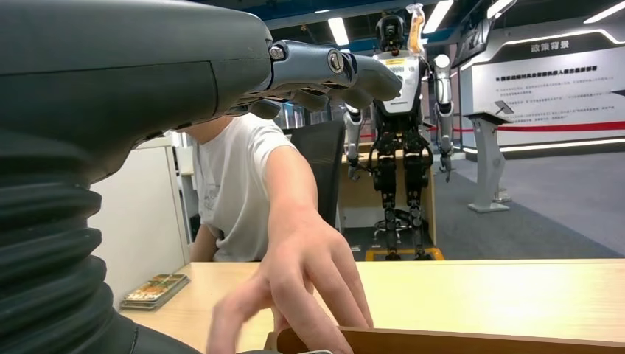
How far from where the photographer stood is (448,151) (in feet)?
6.525
